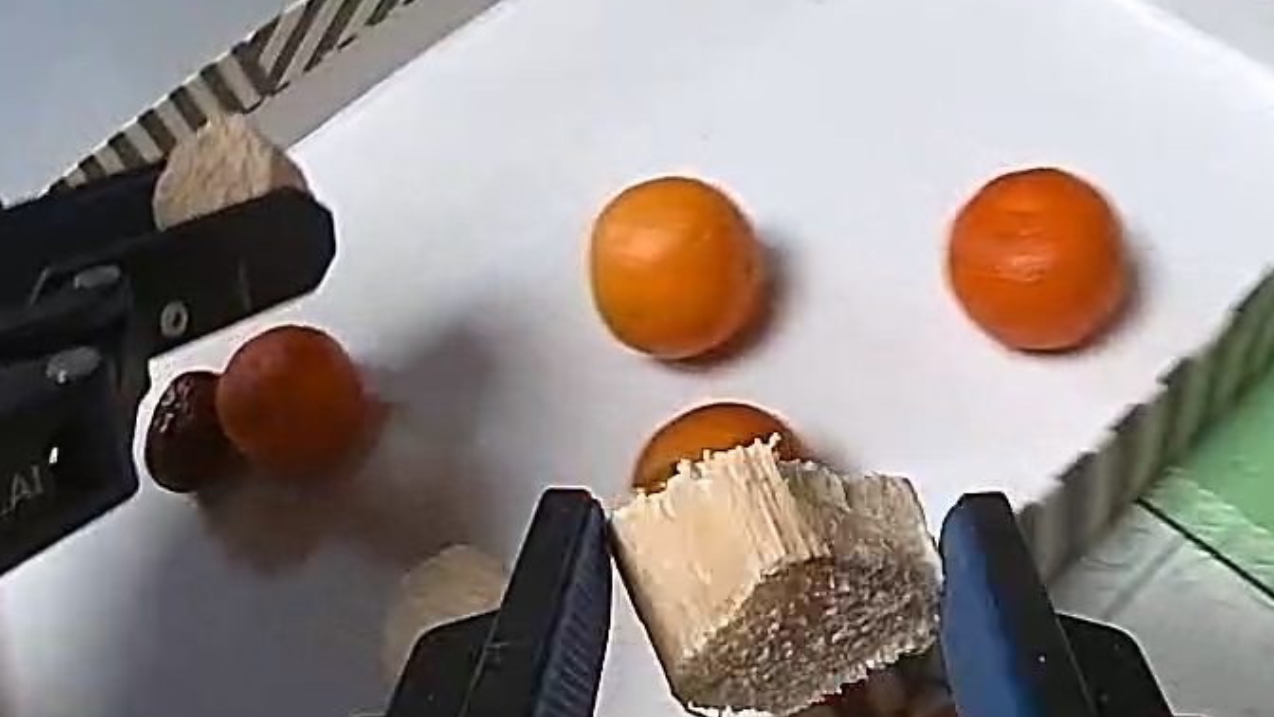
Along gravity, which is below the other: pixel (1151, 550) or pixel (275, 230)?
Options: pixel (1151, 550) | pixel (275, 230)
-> pixel (1151, 550)
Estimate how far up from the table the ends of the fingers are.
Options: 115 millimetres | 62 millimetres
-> 62 millimetres
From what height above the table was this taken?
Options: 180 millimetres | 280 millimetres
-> 180 millimetres
